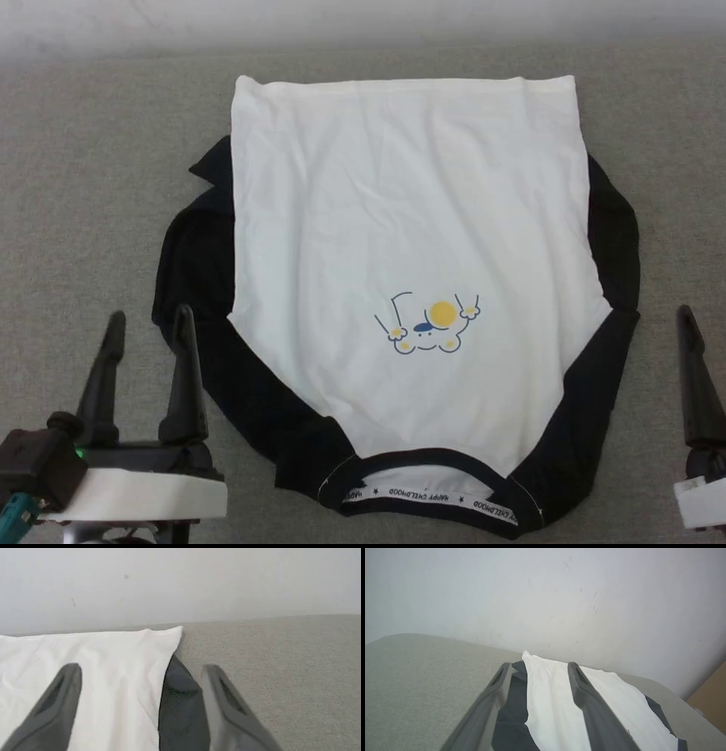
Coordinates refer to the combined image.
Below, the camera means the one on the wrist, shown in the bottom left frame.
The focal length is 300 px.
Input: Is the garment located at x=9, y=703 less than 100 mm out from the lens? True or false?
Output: False
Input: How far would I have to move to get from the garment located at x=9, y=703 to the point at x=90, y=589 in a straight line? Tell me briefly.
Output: Around 350 mm.
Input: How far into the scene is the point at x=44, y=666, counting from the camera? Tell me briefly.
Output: Depth: 398 mm.
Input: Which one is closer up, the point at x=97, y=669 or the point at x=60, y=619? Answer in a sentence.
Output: The point at x=97, y=669 is nearer the lens.
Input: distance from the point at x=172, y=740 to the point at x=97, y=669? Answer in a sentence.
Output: They're about 154 mm apart.
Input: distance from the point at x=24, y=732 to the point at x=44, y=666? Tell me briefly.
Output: ~356 mm
